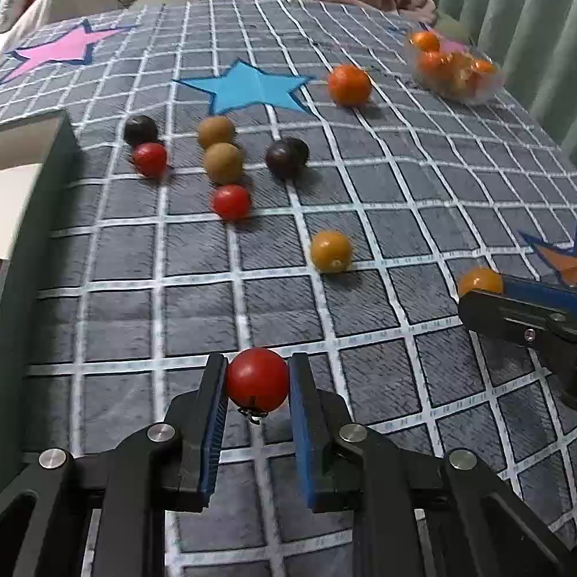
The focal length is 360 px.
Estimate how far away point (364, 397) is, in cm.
14.7
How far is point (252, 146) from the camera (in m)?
0.24
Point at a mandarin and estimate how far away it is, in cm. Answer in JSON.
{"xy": [349, 85], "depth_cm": 26.6}
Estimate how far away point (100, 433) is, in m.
0.13
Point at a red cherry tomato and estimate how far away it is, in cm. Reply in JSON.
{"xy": [258, 378], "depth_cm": 10.8}
